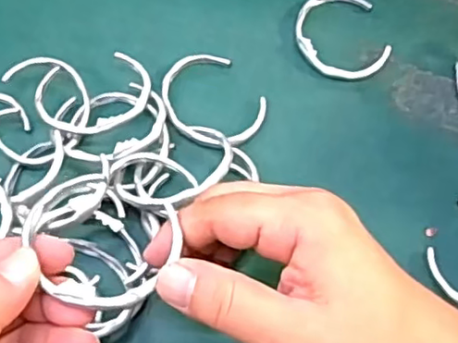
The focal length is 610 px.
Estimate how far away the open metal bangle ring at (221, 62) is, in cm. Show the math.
Edge pixels: (162, 99), (266, 99)
Real span ≈ 6.3 cm
Span in pixels = 266 - 162 = 104 px
Distance = focal length * real span / span in pixels = 610 * 6.3 / 104 = 37.0 cm
